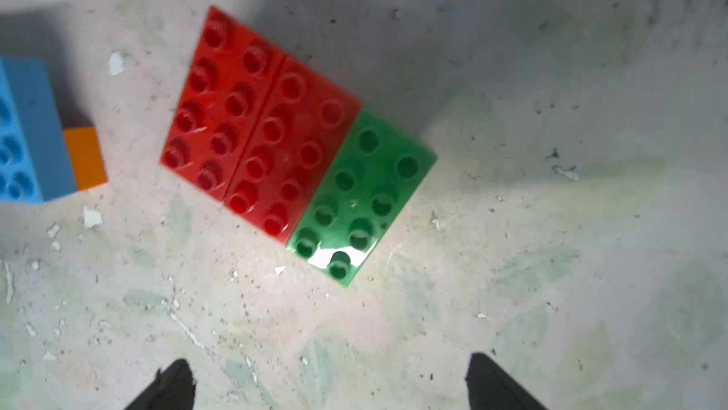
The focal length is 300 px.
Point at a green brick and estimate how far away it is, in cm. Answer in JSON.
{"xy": [380, 165], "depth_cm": 10.9}
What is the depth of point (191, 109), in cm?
11.9
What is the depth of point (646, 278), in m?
0.142
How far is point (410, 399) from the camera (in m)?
0.188
